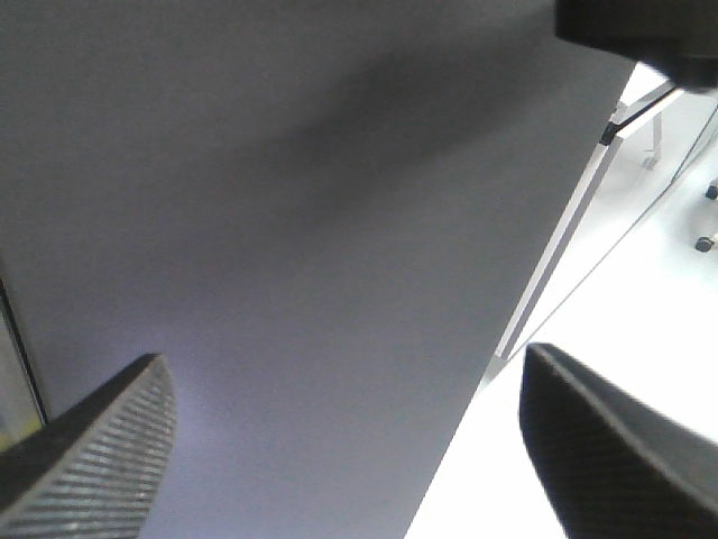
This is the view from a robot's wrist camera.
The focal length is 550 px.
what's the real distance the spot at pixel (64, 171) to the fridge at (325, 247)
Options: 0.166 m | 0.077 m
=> 0.166 m
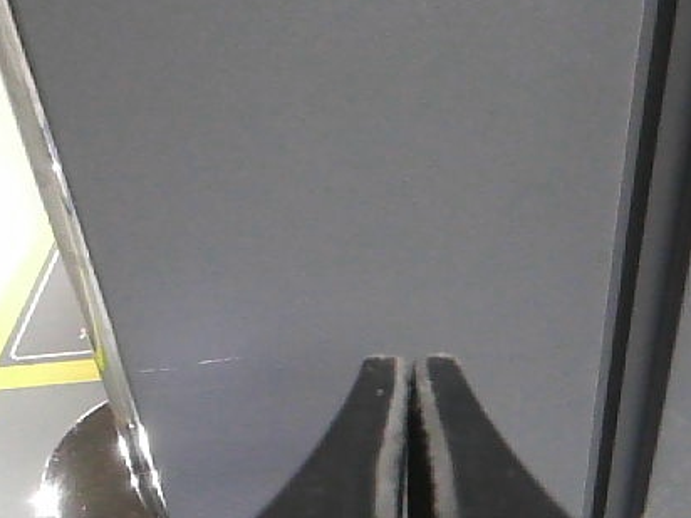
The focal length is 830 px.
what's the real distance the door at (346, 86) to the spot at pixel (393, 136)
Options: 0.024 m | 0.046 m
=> 0.046 m
